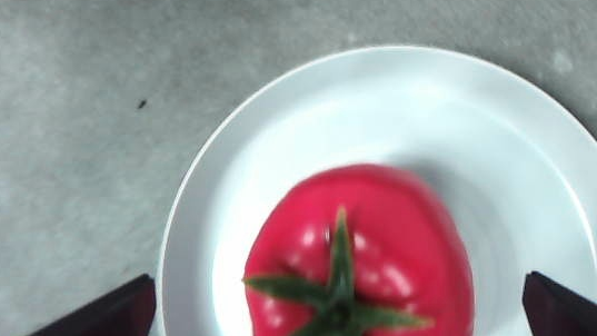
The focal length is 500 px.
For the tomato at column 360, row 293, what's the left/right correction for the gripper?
Right 0.5 centimeters.
